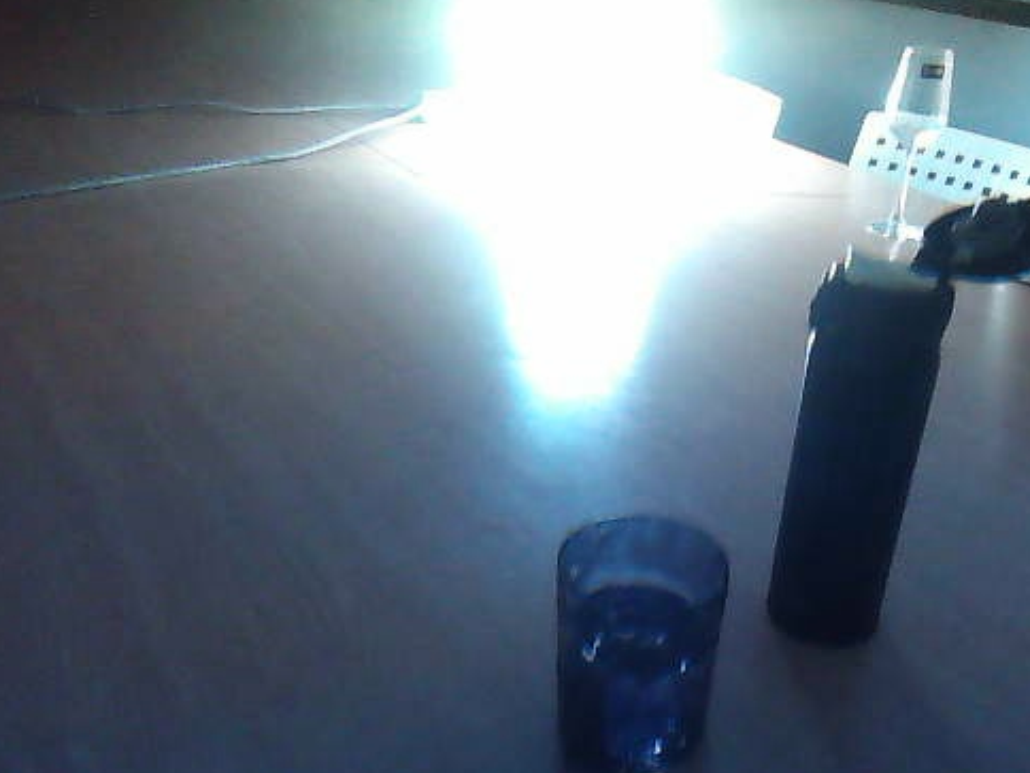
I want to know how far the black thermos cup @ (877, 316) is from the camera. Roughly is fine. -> 45 cm
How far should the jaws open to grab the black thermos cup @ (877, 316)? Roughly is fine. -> 6 cm
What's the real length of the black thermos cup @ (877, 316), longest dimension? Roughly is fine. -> 21 cm
